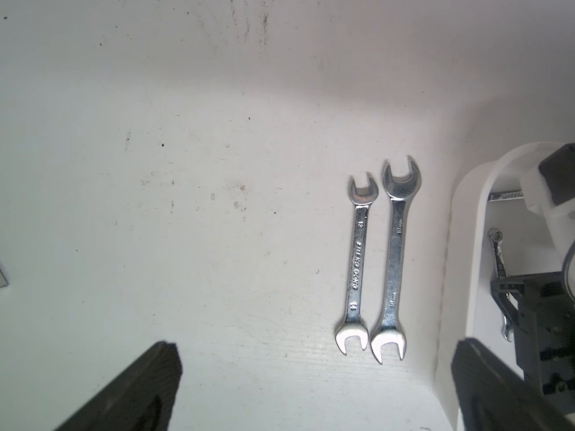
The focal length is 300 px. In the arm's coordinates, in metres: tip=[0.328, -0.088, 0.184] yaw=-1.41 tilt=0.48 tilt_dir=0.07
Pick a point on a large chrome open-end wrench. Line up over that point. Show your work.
Large chrome open-end wrench: pixel (401, 188)
Spot straight below the gripper: (311, 246)
Gap right in the picture ≈ 0.083 m
Gap up in the picture ≈ 0.049 m
Picture right, in the arm's axes = (cos(yaw), sin(yaw)) = (cos(-1.41), sin(-1.41)) = (0.160, -0.987)
Picture up, in the arm's axes = (-sin(yaw), cos(yaw)) = (0.987, 0.160)
Move = gap right * picture right + gap up * picture up = 0.083 * (0.160, -0.987) + 0.049 * (0.987, 0.160) = (0.062, -0.074) m
Target = tip + move = (0.328, -0.088) + (0.062, -0.074) = (0.390, -0.162) m
Length of the move = sqrt(0.062^2 + (-0.074)^2) = 0.097 m
Lined up before moving (within 0.02 m)? 0.097 >= 0.02, so no
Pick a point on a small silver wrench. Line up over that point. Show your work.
Small silver wrench: pixel (496, 236)
Spot straight below the gripper: (311, 246)
Gap right in the picture ≈ 0.171 m
Gap up in the picture ≈ 0.007 m
Picture right, in the arm's axes = (cos(yaw), sin(yaw)) = (cos(-1.41), sin(-1.41)) = (0.160, -0.987)
Picture up, in the arm's axes = (-sin(yaw), cos(yaw)) = (0.987, 0.160)
Move = gap right * picture right + gap up * picture up = 0.171 * (0.160, -0.987) + 0.007 * (0.987, 0.160) = (0.034, -0.168) m
Target = tip + move = (0.328, -0.088) + (0.034, -0.168) = (0.362, -0.256) m
Length of the move = sqrt(0.034^2 + (-0.168)^2) = 0.171 m
Lined up before moving (within 0.02 m)? 0.171 >= 0.02, so no
